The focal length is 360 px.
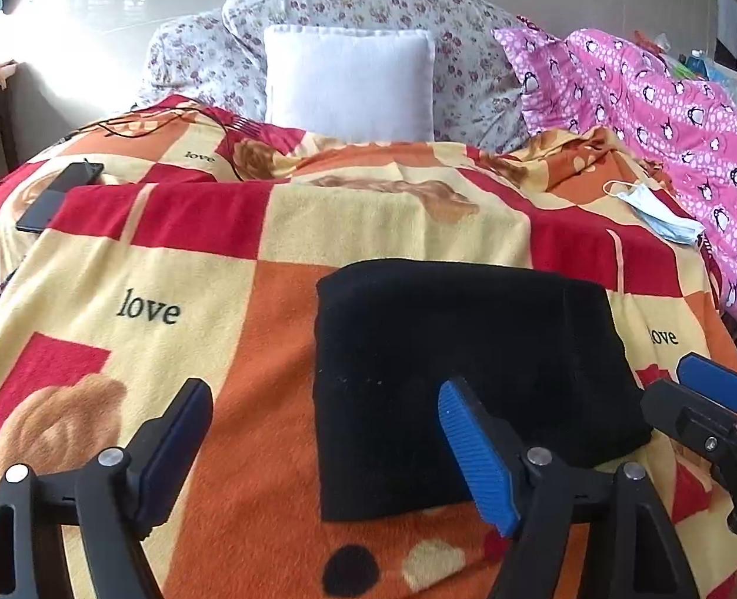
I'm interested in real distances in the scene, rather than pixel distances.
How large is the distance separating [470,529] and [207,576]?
13.3cm

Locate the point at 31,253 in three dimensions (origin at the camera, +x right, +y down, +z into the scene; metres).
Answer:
(-0.309, -0.040, 0.225)

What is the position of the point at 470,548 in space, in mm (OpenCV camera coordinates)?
(55, 125, 147)

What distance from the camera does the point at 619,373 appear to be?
0.191 meters

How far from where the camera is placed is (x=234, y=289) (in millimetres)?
258

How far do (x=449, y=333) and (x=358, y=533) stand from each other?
0.117 metres

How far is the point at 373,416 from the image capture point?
16.4 centimetres

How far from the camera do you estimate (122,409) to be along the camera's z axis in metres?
0.177

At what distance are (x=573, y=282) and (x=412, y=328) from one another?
13.0 centimetres

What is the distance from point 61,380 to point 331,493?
198 mm

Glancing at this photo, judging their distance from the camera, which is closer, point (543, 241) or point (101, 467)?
point (101, 467)

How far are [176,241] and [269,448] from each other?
18.5 centimetres

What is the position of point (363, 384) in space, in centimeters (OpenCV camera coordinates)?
(-0.2, 4.1, 17.3)

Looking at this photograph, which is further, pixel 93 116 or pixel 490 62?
pixel 93 116

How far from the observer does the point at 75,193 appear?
0.268 metres

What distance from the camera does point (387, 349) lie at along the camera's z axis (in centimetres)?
18.8

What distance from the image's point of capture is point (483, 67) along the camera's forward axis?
2.587 feet

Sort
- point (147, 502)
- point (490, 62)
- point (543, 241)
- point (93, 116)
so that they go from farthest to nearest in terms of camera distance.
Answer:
point (93, 116), point (490, 62), point (543, 241), point (147, 502)

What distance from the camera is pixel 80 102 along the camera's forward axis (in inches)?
37.30

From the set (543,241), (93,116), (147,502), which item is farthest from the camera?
(93,116)

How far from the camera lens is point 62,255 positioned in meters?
0.235

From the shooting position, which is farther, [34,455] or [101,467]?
[34,455]

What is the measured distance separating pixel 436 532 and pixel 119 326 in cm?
24.9
